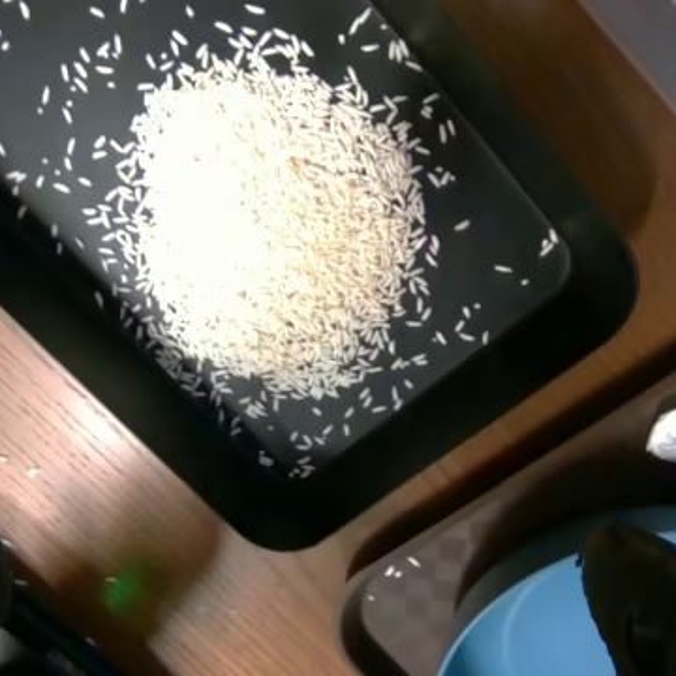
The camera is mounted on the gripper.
Q1. Would the NumPy slice img[:, :img.shape[1] // 2] include the part of the light blue bowl located at (530, 637)?
(A) no
(B) yes
A1. (A) no

Q2. If you were aiming the camera, would you swing it left or right to put the light blue bowl located at (530, 637) dead centre?
(A) right
(B) left
A2. (A) right

